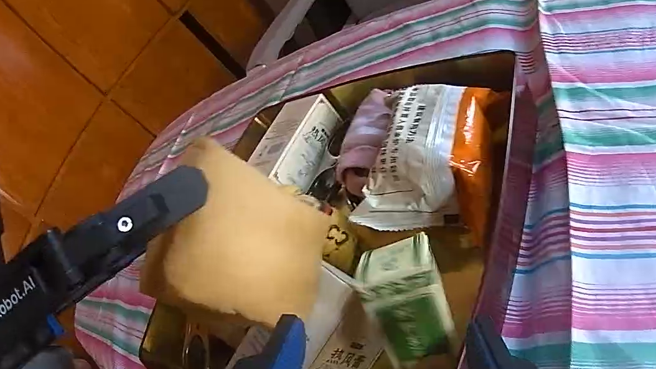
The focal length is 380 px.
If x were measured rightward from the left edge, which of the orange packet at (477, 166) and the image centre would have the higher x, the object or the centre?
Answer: the object
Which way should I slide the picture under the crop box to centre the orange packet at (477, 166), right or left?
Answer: left
